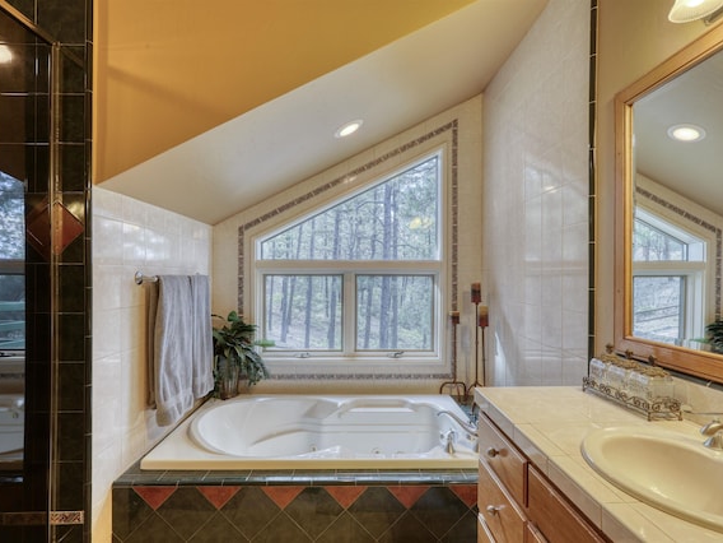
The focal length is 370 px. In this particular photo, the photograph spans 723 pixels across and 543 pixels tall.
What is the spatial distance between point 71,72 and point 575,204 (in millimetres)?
2154

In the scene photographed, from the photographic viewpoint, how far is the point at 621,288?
1.32 meters

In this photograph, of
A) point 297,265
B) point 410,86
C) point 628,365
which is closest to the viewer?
point 628,365

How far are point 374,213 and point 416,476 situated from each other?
1.81 metres

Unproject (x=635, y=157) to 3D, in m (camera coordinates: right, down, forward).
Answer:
(0.95, -0.39, 1.28)

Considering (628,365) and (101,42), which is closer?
(628,365)

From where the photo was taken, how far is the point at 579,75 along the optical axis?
1.56 meters

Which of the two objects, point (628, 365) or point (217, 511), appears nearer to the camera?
point (628, 365)

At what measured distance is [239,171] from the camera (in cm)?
204

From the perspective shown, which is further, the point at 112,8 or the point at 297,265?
the point at 297,265

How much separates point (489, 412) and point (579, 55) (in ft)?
4.94

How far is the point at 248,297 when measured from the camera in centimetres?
276

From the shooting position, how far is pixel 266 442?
2442 millimetres

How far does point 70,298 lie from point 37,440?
0.57 metres

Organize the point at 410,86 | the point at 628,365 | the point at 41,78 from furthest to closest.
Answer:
the point at 410,86
the point at 41,78
the point at 628,365

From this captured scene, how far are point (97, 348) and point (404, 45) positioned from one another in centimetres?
183

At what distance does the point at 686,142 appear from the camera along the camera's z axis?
3.62ft

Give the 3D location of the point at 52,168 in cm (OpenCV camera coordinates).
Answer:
(-124, -41, 146)

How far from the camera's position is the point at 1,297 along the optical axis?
1323 millimetres

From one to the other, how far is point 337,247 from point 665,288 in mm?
2022

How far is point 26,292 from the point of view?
1.42m

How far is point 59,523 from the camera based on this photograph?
1490mm

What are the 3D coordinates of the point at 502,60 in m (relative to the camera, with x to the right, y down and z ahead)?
(0.86, -1.29, 2.26)
